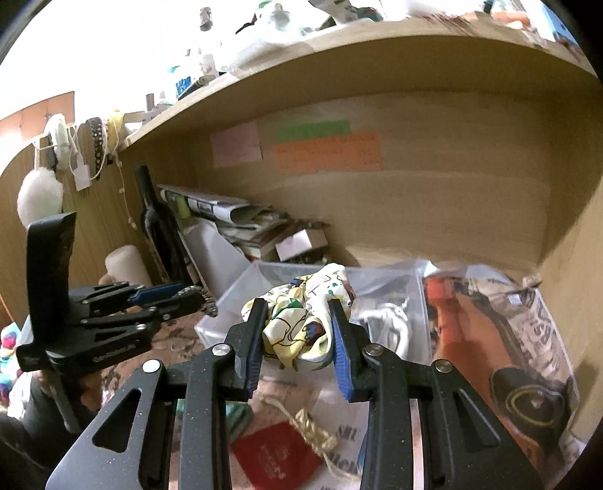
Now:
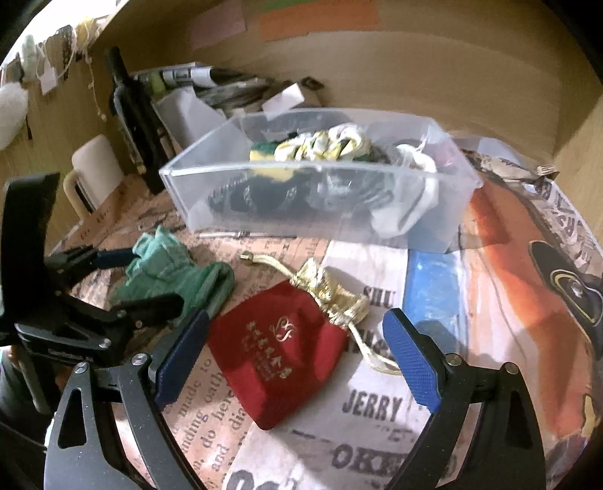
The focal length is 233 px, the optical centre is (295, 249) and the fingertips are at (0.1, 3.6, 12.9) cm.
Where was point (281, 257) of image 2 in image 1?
[285, 400]
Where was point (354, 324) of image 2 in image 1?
[327, 452]
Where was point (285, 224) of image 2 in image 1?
[289, 374]
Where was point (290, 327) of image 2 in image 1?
[286, 452]
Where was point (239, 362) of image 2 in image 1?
[254, 467]
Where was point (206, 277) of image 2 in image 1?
[235, 412]
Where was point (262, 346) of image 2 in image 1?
[269, 460]
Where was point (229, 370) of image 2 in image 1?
[248, 470]
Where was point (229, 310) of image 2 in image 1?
[249, 434]
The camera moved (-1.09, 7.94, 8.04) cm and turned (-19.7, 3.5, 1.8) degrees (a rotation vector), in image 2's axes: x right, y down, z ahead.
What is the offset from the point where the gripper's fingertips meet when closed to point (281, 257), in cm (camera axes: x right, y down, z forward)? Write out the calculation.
Same point in image 1: (285, 400)
Lens distortion: too large to triangulate
Estimated depth ≈ 18.8 cm
Right of the camera = (x - centre x) * depth / focal length = (281 - 295) * 18.8 / 233 = -1.1 cm
Down from the camera = (y - centre y) * depth / focal length = (257 - 249) * 18.8 / 233 = 0.6 cm
From the fingertips = (right, down, depth) - fingertips = (-1.1, 0.6, 18.8) - (0.1, 3.6, 12.9) = (-1.2, -3.0, 5.9) cm
If I closed now, would that point be between the fingertips? no
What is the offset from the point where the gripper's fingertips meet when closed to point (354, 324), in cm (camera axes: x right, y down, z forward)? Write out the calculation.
Same point in image 1: (327, 452)
Lens distortion: too large to triangulate
Estimated depth ≈ 12.9 cm
Right of the camera ≈ 3.5 cm
Down from the camera ≈ 4.4 cm
From the fingertips = (right, down, depth) - fingertips = (3.5, 4.4, 12.9) - (0.1, 3.6, 12.9) = (3.4, 0.8, 0.0) cm
If I closed now, would that point be between the fingertips? maybe
